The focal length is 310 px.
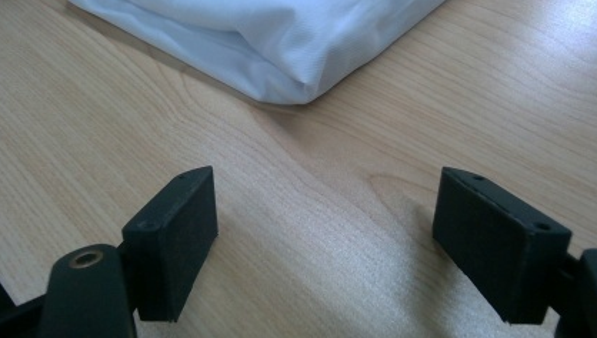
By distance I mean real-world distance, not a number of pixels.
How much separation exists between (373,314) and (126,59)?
6.01 inches

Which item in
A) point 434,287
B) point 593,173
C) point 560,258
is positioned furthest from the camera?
point 593,173

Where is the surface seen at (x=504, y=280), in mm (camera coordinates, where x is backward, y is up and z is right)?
(-67, -24, 45)

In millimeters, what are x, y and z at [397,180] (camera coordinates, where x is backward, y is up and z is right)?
(-114, -4, 36)

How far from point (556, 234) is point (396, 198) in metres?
0.052

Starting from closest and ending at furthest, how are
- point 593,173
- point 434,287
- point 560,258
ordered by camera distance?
point 560,258
point 434,287
point 593,173

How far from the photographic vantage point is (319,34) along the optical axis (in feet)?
0.344

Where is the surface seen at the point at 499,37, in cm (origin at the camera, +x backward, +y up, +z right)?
(-15.7, 6.7, 10.2)

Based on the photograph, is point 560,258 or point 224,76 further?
point 224,76

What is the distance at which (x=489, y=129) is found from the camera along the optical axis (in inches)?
4.98

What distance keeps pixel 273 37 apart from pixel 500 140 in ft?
0.319

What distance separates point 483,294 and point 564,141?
0.090 metres

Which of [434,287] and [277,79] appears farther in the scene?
[277,79]

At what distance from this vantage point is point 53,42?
154mm

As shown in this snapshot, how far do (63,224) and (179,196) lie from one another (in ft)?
0.206

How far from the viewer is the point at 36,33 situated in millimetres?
157

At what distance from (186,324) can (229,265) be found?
0.020 metres

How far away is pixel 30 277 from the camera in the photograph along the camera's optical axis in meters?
0.095

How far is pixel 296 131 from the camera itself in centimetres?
12.5

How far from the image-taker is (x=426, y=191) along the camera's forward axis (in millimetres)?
112

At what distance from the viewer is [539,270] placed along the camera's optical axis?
0.063 meters

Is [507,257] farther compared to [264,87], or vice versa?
[264,87]

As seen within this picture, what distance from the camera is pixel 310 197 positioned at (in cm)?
11.0
